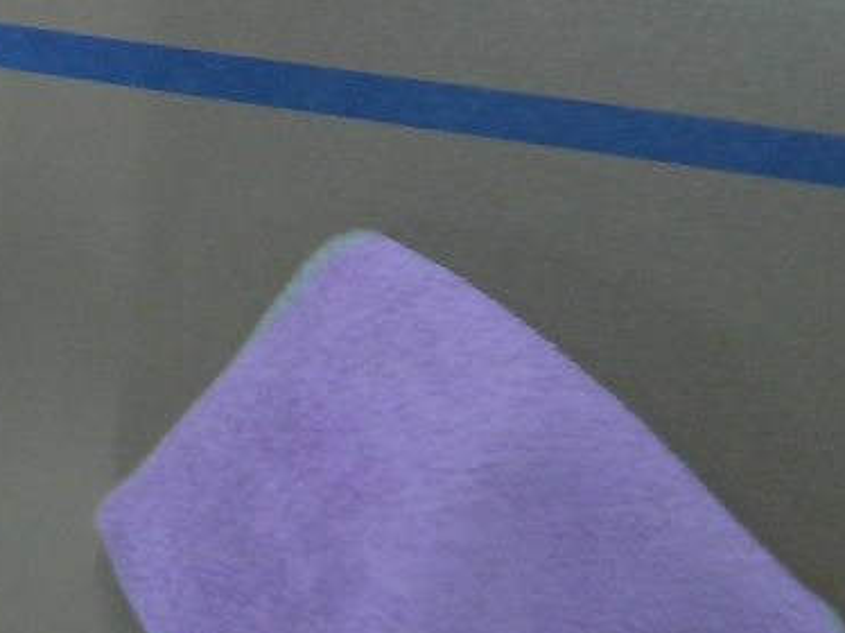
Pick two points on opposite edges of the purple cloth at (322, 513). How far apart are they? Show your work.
Actual span ≈ 11.8 cm
Edges: (100, 513), (728, 513)
Span in pixels = 728 − 100 = 628 px
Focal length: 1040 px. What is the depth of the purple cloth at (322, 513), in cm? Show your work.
Depth = focal length × actual span / span in pixels = 1040 × 11.8 / 628 = 19.5 cm
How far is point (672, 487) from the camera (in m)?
0.189
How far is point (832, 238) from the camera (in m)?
0.204
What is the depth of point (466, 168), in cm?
21.7
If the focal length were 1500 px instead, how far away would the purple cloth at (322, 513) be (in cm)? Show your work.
Depth = focal length × actual span / span in pixels = 1500 × 11.8 / 628 = 28.2 cm
